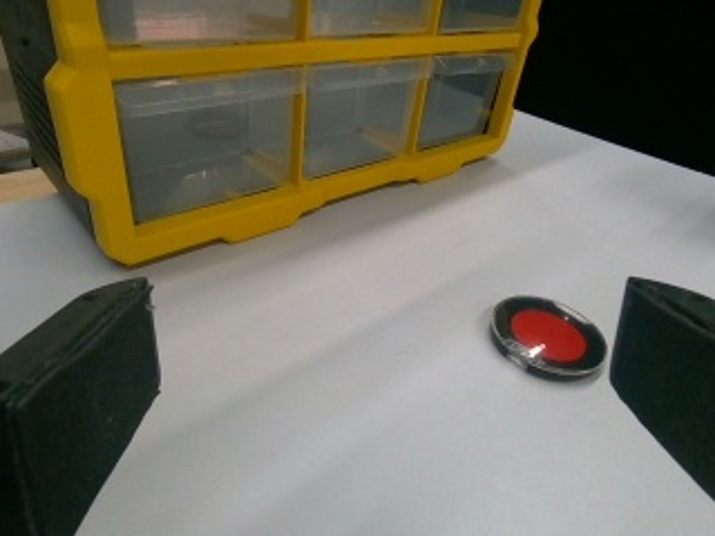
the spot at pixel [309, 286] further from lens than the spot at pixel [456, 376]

Yep.

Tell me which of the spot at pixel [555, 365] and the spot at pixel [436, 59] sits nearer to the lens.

The spot at pixel [555, 365].

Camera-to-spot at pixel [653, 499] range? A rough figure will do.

204 mm.

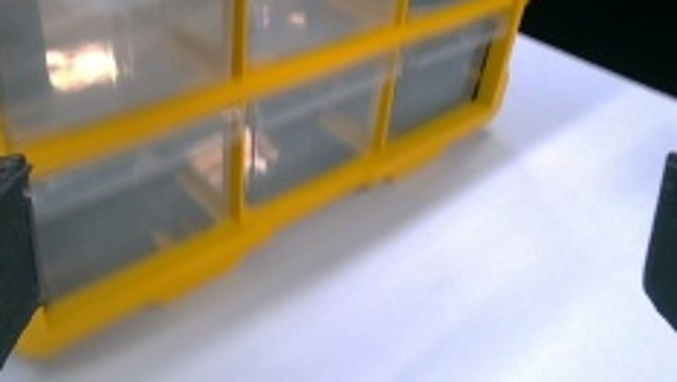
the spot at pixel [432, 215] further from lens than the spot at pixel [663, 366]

Yep.

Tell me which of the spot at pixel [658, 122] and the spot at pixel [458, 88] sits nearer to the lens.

The spot at pixel [458, 88].

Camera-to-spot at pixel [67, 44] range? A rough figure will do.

238 mm.

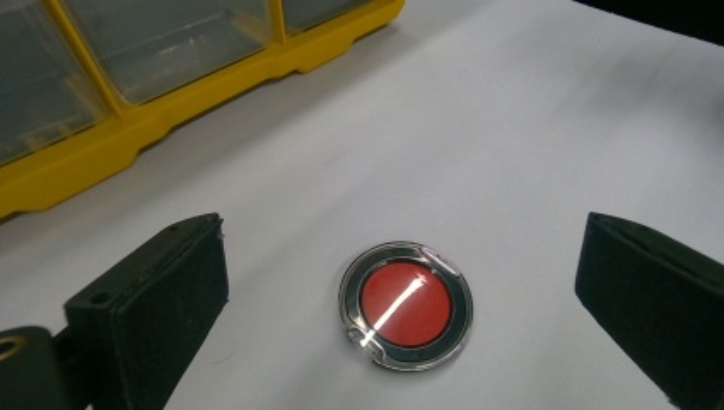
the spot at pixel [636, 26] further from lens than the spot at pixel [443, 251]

Yep.

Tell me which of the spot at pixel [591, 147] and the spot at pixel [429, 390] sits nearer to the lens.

The spot at pixel [429, 390].

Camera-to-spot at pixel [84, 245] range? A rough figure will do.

190 mm.

